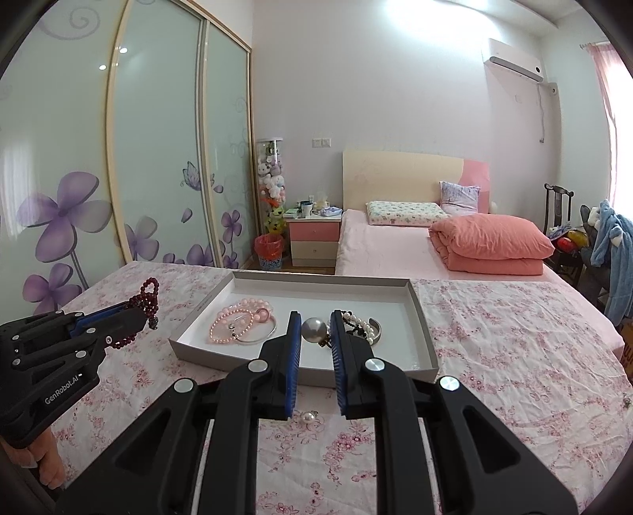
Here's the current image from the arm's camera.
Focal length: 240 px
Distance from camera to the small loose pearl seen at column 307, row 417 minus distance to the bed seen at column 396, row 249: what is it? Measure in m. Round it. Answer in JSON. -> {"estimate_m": -1.2}
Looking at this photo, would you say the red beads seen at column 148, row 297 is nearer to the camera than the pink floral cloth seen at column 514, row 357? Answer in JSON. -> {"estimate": true}
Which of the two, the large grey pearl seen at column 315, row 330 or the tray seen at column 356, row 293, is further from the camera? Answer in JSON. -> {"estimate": "tray"}
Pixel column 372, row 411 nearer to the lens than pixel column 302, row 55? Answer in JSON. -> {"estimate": true}
